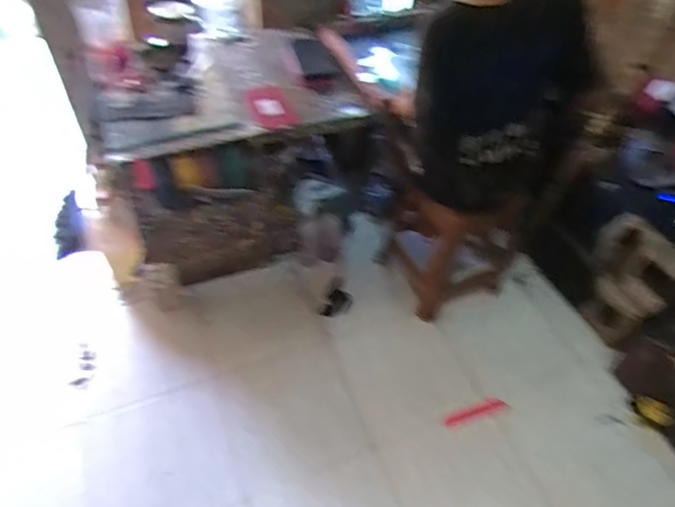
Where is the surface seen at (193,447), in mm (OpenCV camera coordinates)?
(-426, 572, 1443)

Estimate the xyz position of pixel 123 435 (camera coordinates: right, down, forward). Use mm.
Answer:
(-641, 546, 1465)

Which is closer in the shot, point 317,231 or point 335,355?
point 335,355

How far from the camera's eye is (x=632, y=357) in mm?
1657

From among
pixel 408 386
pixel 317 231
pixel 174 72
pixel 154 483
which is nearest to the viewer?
pixel 154 483

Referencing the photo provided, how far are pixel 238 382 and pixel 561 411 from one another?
1134mm

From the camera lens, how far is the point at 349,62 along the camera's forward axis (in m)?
1.616

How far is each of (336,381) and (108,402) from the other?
0.717 meters

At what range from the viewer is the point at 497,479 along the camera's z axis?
65.89 inches

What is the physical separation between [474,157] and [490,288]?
2.261 feet

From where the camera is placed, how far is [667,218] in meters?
1.584

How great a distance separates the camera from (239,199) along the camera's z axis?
5.402ft

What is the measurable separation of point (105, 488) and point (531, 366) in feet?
4.734

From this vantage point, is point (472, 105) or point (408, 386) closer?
point (472, 105)

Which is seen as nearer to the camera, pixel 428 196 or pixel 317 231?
pixel 428 196

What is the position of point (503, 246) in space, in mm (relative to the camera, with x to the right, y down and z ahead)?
(648, -27, 1905)

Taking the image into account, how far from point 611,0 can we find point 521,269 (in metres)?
0.972

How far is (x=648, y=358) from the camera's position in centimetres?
162.8

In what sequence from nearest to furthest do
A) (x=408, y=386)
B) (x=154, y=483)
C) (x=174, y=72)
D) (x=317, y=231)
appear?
(x=154, y=483) → (x=174, y=72) → (x=408, y=386) → (x=317, y=231)

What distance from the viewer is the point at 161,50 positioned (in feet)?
4.898

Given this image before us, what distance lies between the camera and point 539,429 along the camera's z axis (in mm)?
1746

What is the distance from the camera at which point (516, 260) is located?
1.896 metres

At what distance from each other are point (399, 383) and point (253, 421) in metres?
0.526
